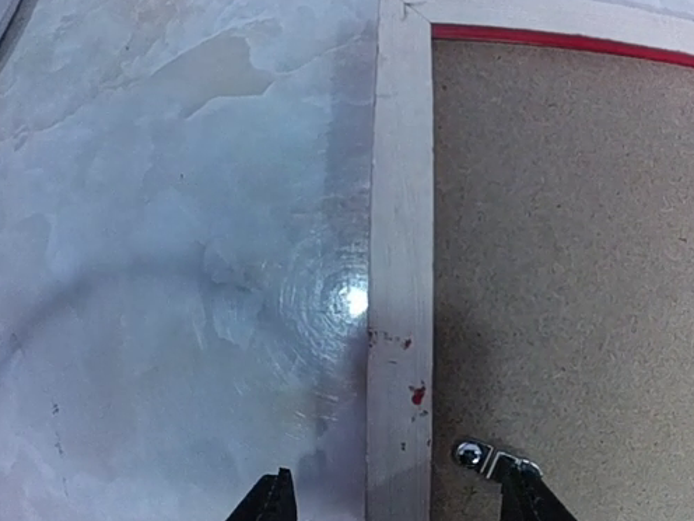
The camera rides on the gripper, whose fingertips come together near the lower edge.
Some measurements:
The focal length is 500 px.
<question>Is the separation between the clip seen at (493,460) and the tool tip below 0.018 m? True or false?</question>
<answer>false</answer>
